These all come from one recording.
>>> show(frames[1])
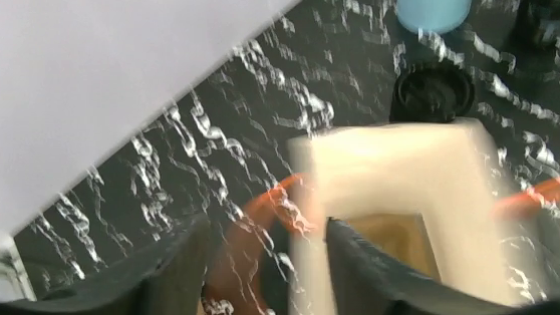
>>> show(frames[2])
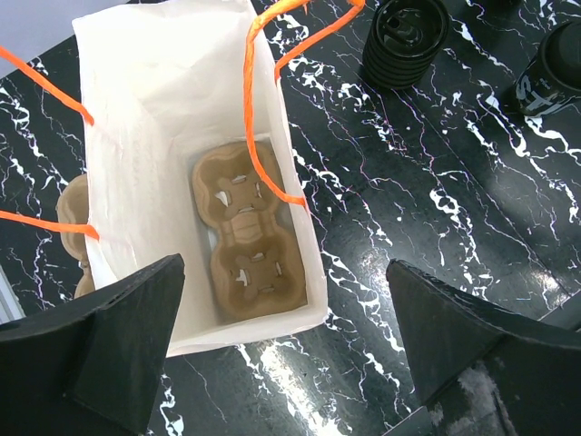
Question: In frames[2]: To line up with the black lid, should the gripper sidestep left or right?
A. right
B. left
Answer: A

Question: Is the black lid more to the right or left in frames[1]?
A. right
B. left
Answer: A

